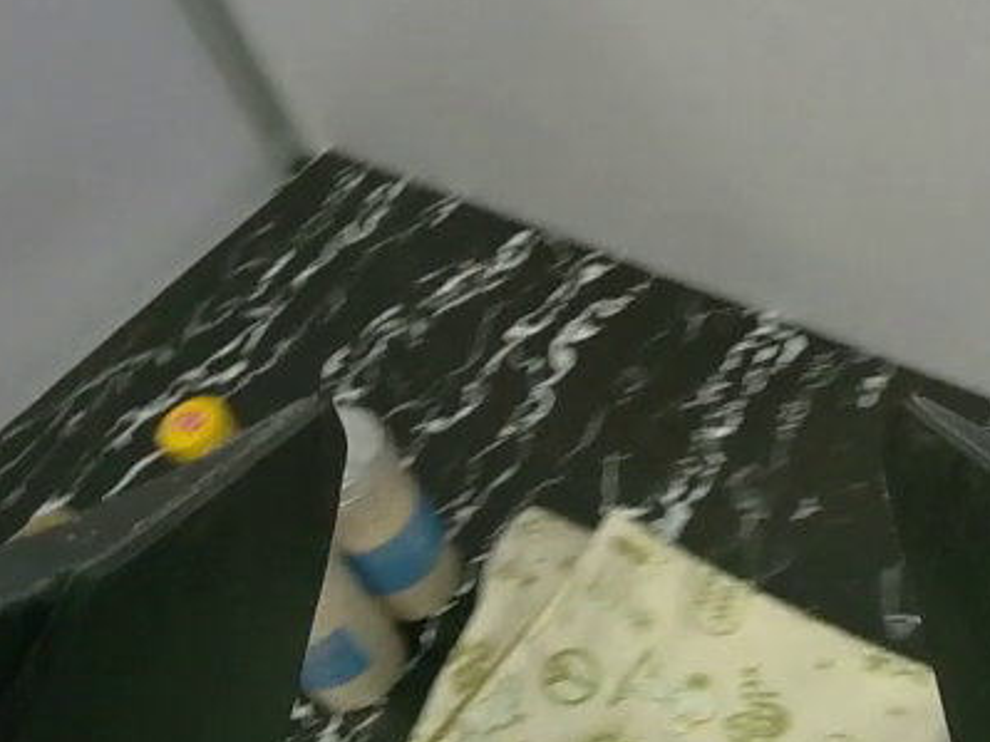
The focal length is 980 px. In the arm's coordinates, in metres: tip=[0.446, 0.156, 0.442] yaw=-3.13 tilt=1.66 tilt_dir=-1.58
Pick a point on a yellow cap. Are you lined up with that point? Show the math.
Yellow cap: pixel (197, 425)
Where the gripper would land if lowered vertically: below the image
Offset right in the image ≈ -0.254 m
Offset up in the image ≈ 0.209 m
Image right, in the arm's axes = (cos(yaw), sin(yaw)) = (cos(-3.13), sin(-3.13)) = (-1.000, -0.012)
Image up, in the arm's axes = (-sin(yaw), cos(yaw)) = (0.012, -1.000)
Move = offset right × image right + offset up × image up = -0.254 × (-1.000, -0.012) + 0.209 × (0.012, -1.000) = (0.257, -0.206) m
Target = tip + move = (0.446, 0.156) + (0.257, -0.206) = (0.703, -0.050) m
Distance to move = √(0.257² + (-0.206)²) = 0.329 m
Lined up (within 0.02 m)? 0.329 ≥ 0.02, so no
